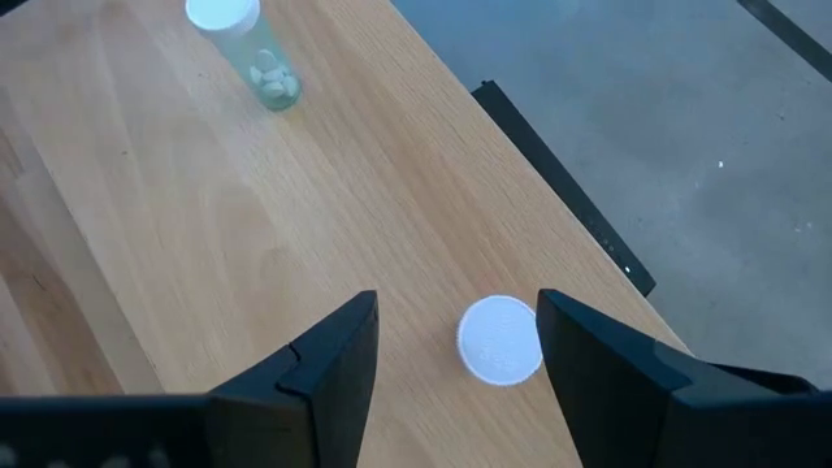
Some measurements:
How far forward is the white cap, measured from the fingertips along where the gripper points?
1.0cm

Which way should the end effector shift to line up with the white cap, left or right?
right

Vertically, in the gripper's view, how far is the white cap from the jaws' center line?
1.8cm down

